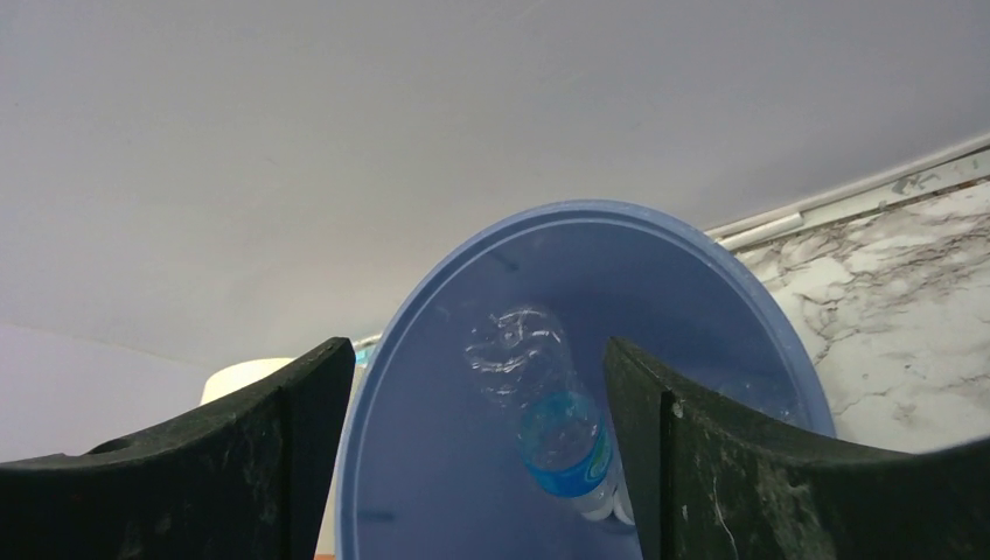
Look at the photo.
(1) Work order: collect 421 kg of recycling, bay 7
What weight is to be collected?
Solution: The work order says to collect 421 kg.
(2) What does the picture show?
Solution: A dark two-fingered gripper is held over a round blue container with clear plastic bottles inside, near a plain pale wall and a marble-patterned surface.
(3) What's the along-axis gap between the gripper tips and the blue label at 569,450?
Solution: 47 mm
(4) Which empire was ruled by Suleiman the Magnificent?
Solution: Suleiman the Magnificent ruled the Ottoman Empire.
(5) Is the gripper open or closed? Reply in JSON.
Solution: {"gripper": "open"}
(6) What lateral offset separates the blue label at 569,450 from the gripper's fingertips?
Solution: right: 54 mm
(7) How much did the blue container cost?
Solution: Can't tell from a photo.
